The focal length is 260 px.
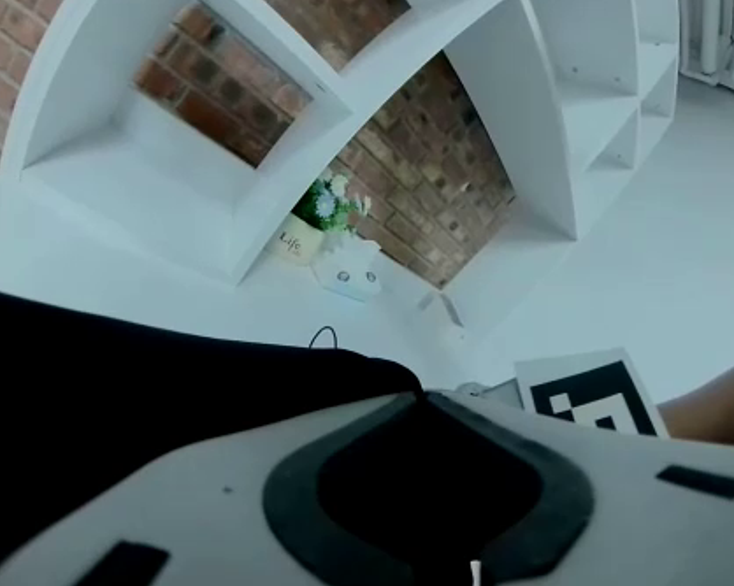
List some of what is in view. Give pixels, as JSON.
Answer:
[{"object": "cloth bag", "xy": [71, 381]}]

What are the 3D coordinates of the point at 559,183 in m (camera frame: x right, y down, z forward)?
(0.439, -0.252, 0.476)

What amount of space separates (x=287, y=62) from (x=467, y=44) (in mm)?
326

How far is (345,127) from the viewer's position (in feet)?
0.810

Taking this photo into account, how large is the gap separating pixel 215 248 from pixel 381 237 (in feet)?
1.629

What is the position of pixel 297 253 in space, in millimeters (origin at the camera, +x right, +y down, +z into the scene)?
(-123, -68, 465)

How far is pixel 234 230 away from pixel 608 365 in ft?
1.439

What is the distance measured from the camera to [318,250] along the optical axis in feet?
1.682

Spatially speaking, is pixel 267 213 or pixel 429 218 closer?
pixel 267 213

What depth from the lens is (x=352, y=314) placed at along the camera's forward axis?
49.7cm

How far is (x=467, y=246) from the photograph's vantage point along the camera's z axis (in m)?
0.933

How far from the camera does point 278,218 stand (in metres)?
0.290

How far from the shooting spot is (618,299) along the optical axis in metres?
0.527

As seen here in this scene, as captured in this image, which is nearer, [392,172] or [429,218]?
[392,172]

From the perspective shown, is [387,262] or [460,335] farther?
[460,335]

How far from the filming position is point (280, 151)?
381 mm

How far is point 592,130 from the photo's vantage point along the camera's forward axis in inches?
16.02

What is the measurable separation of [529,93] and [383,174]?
384mm
